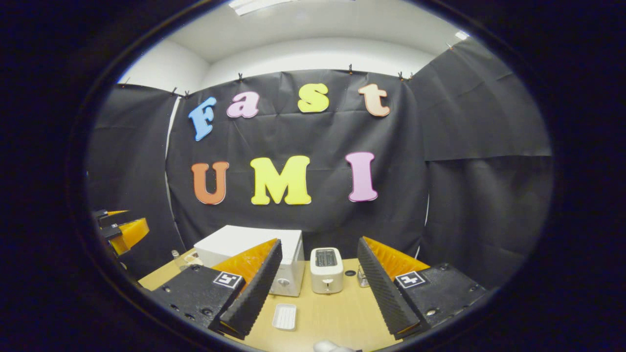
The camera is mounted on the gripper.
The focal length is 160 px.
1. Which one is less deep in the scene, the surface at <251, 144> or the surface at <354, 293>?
The surface at <354, 293>.
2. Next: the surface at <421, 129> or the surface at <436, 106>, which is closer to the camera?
The surface at <436, 106>.
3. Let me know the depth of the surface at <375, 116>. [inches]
34.8 inches.
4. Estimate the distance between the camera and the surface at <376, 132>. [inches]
34.5 inches.
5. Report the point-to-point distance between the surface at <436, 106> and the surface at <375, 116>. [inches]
16.6 inches.
